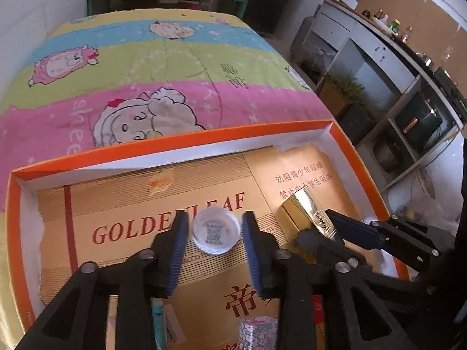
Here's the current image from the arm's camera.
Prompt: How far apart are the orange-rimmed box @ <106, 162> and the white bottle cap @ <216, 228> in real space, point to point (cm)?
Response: 8.4 cm

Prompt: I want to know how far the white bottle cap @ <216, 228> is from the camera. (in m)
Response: 0.121 m

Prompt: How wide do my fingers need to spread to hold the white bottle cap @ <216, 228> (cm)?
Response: 3.1 cm

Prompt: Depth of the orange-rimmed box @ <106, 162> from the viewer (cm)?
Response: 11.8 cm

